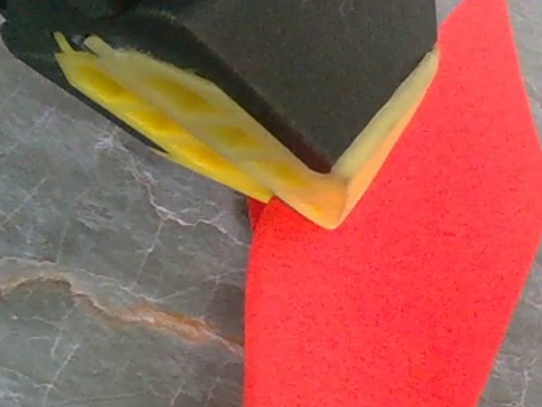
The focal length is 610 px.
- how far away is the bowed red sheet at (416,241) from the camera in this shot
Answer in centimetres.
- ~19.0 centimetres.
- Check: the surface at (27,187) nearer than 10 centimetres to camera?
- No.
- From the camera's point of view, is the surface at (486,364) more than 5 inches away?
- Yes.
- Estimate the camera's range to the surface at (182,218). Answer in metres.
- ~0.169 metres.
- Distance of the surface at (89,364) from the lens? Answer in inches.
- ~5.5 inches.
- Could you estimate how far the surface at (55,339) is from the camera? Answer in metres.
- ~0.141 metres.
